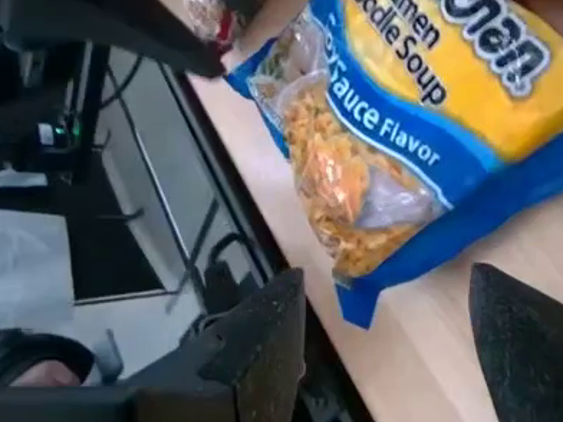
Distance between the packet at (x=444, y=109) and the spot at (x=188, y=408) please
(in centimetres)
12.0
Please identify which of the spot at (x=52, y=260) and the packet at (x=444, y=109) is nearest the camera.
packet at (x=444, y=109)
camera to the spot at (x=188, y=408) distance pls
(in centimetres)
4.6
Looking at this photo, is the spot at (x=302, y=184) or the spot at (x=387, y=71) farther from where the picture was taken?
spot at (x=302, y=184)
Find the depth of the spot at (x=356, y=55). (in centimetres)
16.6
